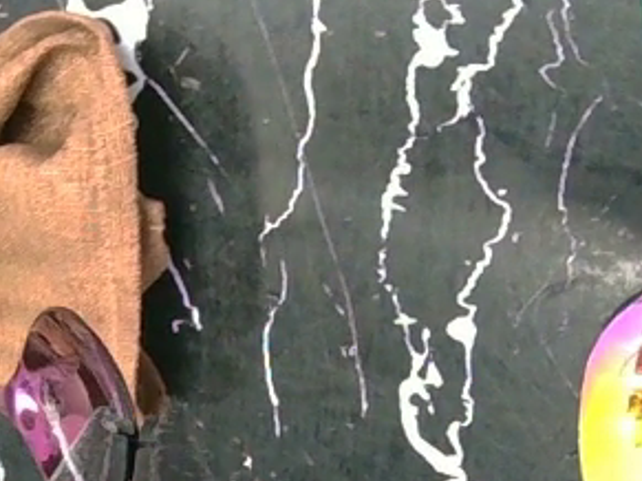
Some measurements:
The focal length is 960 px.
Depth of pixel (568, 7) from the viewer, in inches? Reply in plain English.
It's about 8.4in away.

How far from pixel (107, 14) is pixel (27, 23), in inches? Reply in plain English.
Just about 0.9in.

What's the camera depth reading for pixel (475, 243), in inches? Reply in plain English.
It's roughly 9.3in from the lens.

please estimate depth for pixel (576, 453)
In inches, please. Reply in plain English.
Around 9.4in.

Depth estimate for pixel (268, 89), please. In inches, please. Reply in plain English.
Close to 9.8in.

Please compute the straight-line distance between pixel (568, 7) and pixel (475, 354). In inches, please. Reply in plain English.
Around 3.3in, point to point.

